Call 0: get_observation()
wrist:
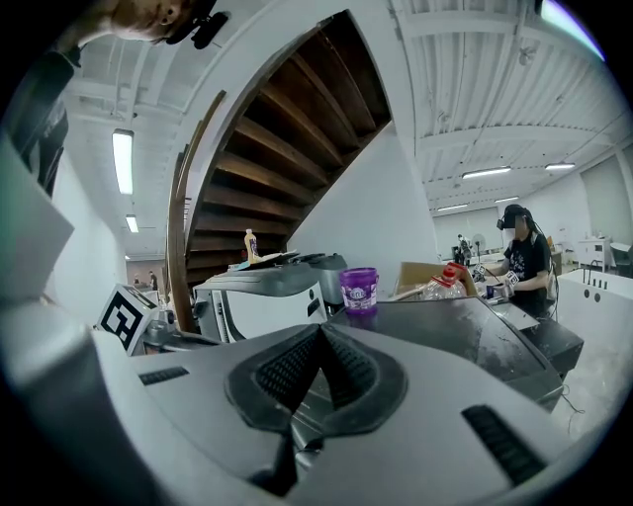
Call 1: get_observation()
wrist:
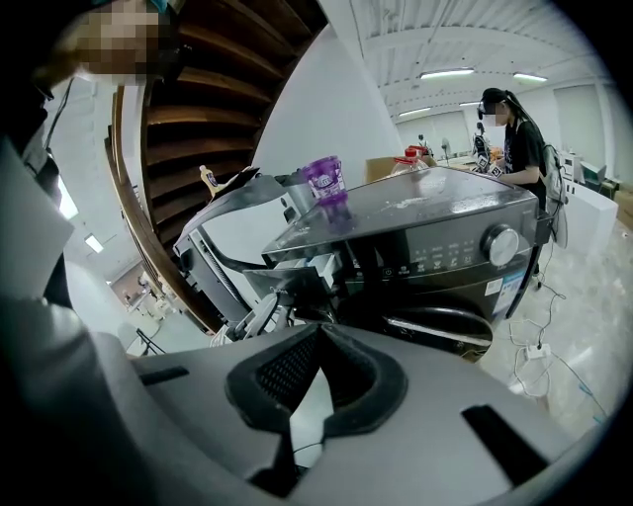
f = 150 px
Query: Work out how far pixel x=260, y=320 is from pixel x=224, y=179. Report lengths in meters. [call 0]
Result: 1.07
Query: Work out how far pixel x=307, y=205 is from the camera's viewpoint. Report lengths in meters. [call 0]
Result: 1.85
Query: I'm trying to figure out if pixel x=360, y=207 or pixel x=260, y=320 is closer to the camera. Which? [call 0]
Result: pixel x=260, y=320
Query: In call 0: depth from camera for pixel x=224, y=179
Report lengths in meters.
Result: 0.97
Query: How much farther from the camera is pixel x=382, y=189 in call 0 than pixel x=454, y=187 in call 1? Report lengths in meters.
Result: 1.22
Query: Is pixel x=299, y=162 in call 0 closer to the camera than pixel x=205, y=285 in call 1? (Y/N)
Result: N.
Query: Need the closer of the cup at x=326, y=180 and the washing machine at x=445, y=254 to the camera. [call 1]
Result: washing machine
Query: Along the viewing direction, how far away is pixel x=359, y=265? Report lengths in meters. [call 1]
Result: 0.26
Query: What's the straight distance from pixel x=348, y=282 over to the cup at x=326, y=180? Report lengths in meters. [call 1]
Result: 0.44
